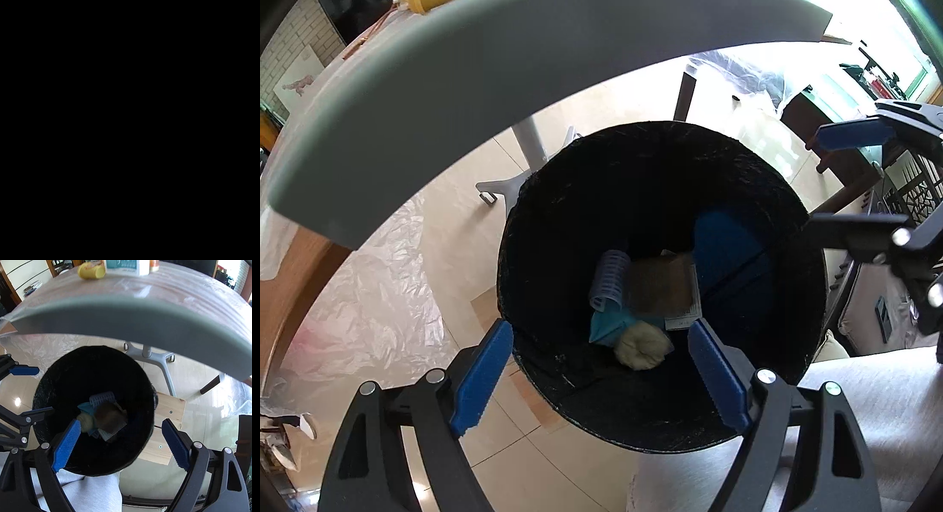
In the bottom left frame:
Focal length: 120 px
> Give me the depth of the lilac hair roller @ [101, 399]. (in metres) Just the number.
0.328
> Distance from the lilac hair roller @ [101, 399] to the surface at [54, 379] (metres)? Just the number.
0.143
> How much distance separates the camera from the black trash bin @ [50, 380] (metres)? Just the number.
0.218
